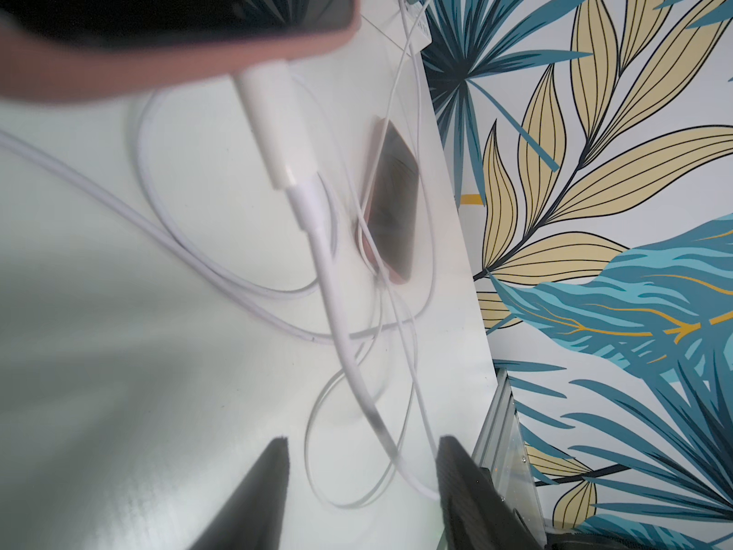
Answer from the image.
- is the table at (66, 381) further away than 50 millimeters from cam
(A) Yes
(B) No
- A
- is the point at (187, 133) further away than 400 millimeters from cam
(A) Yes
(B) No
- B
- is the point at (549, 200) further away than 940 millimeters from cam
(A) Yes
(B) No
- B
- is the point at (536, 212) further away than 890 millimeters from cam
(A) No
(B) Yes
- A
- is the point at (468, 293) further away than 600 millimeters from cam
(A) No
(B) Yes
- A
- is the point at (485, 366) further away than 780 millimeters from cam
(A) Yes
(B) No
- B
